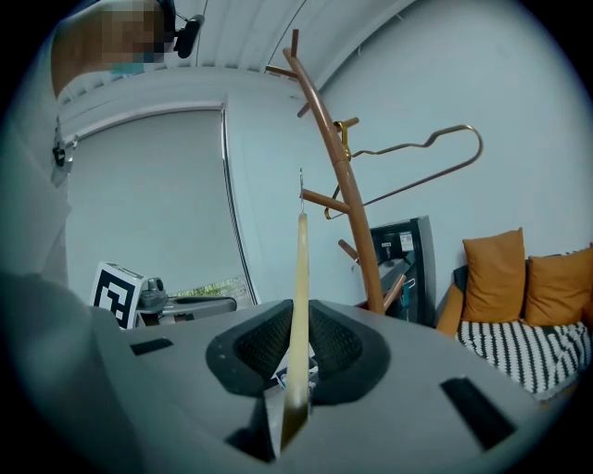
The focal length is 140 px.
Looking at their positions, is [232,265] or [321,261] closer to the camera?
[232,265]

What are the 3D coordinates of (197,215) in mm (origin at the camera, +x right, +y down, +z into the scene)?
(-775, -136, 920)

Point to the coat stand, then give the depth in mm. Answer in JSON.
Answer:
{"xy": [346, 195], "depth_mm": 238}

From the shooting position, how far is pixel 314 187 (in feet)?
3.938

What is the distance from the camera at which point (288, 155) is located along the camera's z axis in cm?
111.1

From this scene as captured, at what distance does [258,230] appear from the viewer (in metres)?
0.908

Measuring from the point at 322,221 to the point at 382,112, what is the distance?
1.089m

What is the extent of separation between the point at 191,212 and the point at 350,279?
4.889 feet

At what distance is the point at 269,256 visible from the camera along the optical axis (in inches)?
36.10

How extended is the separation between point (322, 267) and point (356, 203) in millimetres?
960

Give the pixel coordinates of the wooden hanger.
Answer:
[300,277]

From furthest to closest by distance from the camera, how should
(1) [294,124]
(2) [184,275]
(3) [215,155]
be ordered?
(1) [294,124] → (3) [215,155] → (2) [184,275]

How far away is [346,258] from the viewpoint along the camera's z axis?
4.189 feet

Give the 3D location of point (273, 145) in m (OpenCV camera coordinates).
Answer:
(-0.220, -0.732, 1.050)

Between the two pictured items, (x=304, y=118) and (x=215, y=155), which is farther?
(x=304, y=118)

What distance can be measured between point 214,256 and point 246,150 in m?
0.837

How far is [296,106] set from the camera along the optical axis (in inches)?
49.86

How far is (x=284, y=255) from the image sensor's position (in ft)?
3.202

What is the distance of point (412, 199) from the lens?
873 mm
